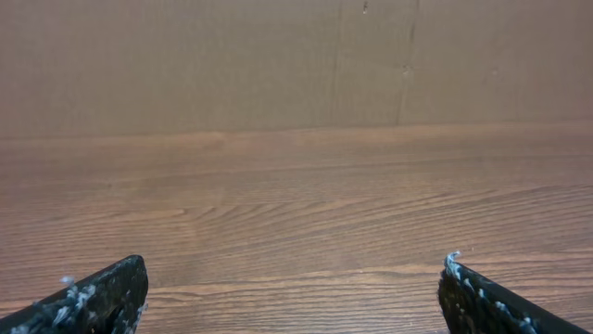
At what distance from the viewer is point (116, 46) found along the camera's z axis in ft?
1.698

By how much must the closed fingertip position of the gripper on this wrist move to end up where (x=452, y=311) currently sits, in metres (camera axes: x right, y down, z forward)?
(0.047, 0.009, -0.007)

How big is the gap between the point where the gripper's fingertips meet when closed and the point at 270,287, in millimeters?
212

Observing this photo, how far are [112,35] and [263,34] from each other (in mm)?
257

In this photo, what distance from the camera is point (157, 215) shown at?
381 millimetres

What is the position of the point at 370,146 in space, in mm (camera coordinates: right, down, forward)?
(136, -40, 562)

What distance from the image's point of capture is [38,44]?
1.644ft

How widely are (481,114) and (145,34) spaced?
0.701 meters

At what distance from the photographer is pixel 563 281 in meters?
0.299

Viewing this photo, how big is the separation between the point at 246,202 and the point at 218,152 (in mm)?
161

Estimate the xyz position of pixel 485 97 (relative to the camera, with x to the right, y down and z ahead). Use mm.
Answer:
(410, -152, 652)

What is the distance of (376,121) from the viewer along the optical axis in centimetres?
64.7

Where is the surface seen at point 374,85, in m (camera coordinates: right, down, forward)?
(0.157, -0.166, 0.609)

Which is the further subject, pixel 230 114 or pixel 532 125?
pixel 532 125

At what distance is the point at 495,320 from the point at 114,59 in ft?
2.066

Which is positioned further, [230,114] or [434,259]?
[230,114]

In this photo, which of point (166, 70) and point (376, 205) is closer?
point (376, 205)

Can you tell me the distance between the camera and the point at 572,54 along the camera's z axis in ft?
2.058

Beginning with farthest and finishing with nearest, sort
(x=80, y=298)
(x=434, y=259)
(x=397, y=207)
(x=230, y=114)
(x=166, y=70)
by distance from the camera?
(x=230, y=114)
(x=166, y=70)
(x=397, y=207)
(x=434, y=259)
(x=80, y=298)

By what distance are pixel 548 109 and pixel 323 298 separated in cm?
73.2

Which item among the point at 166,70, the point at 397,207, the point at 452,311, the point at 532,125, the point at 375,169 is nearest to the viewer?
the point at 452,311

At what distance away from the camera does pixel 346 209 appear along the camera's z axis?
39.6 centimetres

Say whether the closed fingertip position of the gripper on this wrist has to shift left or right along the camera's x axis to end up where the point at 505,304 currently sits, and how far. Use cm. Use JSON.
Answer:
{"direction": "right", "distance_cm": 4.8}

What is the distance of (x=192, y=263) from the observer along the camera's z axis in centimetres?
31.4

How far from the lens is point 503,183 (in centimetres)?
45.4

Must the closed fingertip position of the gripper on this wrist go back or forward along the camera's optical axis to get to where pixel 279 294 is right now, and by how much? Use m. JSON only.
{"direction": "forward", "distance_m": 0.187}

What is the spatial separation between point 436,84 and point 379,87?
0.409 feet
